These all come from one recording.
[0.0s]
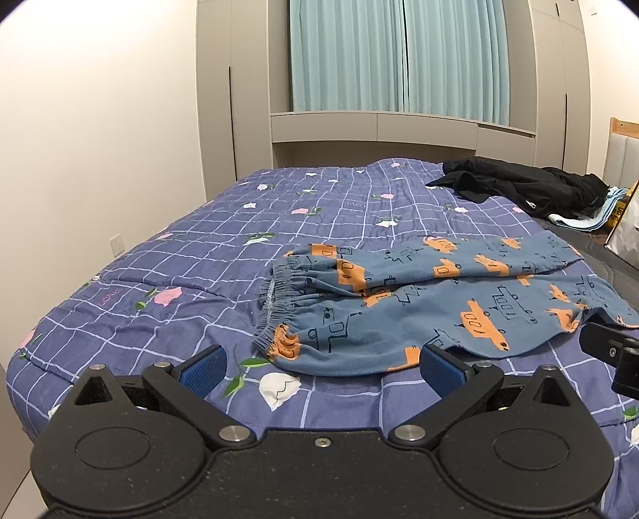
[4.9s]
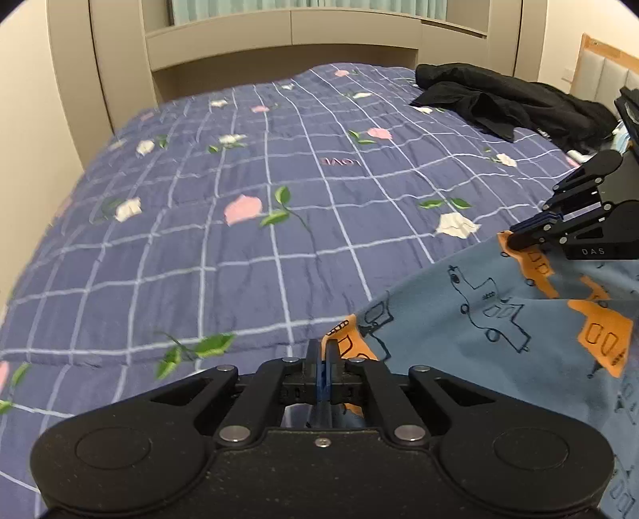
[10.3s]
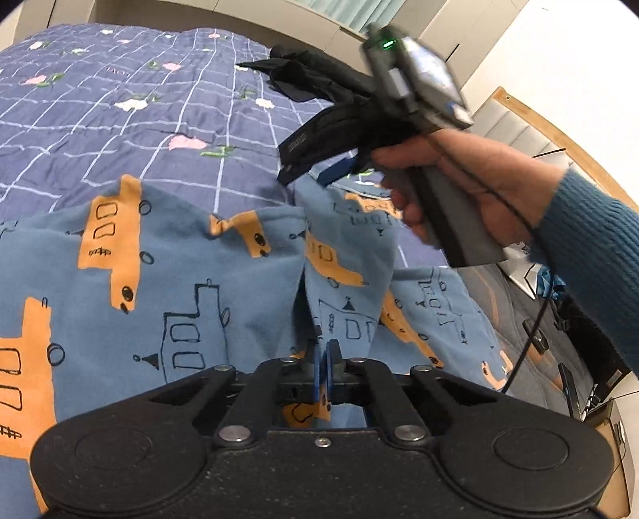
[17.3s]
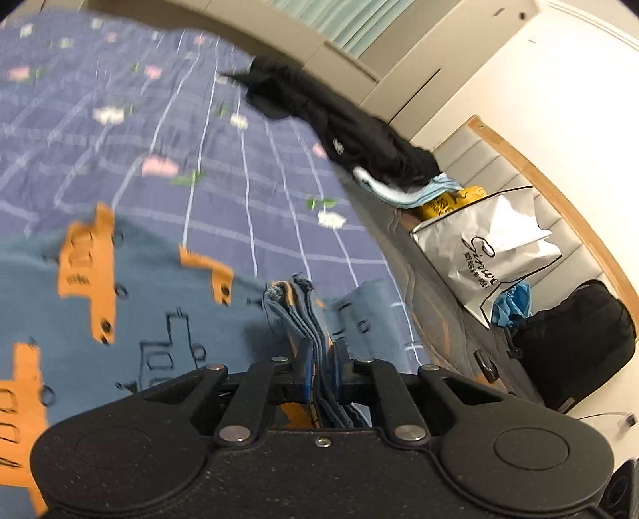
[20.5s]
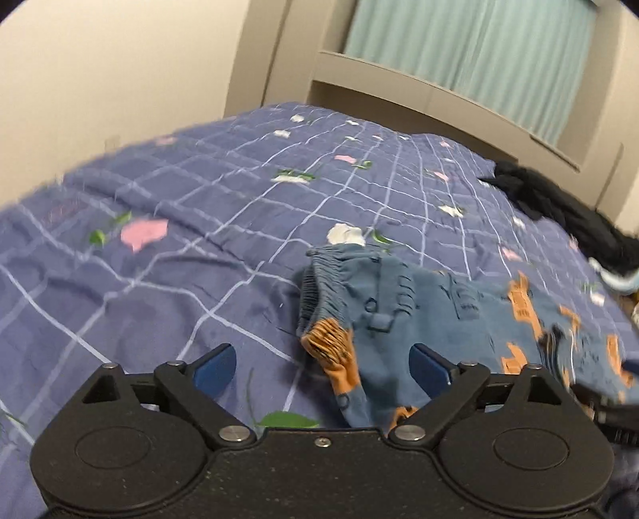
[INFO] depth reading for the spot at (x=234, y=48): 141.3 centimetres
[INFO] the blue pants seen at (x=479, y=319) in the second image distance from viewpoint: 20.5 centimetres
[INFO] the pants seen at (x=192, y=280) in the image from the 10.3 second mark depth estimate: 17.2 centimetres
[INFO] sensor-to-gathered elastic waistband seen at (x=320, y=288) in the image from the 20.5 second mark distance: 18.8 centimetres
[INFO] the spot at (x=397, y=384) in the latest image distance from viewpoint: 16.4 centimetres
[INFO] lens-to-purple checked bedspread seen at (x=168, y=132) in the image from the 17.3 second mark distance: 30.5 centimetres
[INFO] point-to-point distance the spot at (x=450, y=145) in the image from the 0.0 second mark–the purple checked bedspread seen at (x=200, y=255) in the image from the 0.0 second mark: 176.0 centimetres
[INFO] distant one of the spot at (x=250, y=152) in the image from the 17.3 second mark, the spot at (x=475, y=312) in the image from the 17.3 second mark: The spot at (x=475, y=312) in the image from the 17.3 second mark
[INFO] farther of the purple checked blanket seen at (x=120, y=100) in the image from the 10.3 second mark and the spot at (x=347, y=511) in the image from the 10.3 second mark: The purple checked blanket seen at (x=120, y=100) in the image from the 10.3 second mark
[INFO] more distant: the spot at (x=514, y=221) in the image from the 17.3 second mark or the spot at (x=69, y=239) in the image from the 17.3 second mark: The spot at (x=514, y=221) in the image from the 17.3 second mark
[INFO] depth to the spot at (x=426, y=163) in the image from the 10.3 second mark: 17.4 centimetres
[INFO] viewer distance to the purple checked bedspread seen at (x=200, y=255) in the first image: 52.9 centimetres
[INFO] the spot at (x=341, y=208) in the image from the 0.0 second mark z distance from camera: 77.6 centimetres
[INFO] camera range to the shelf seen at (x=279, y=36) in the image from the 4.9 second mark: 105.2 centimetres
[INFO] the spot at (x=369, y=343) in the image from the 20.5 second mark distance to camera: 18.5 centimetres
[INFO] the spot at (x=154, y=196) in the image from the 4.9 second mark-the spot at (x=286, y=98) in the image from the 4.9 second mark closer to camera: The spot at (x=154, y=196) in the image from the 4.9 second mark
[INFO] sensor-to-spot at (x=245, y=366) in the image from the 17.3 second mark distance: 19.5 centimetres
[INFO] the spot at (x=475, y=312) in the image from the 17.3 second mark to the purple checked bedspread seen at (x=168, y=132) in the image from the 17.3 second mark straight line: 77.9 centimetres
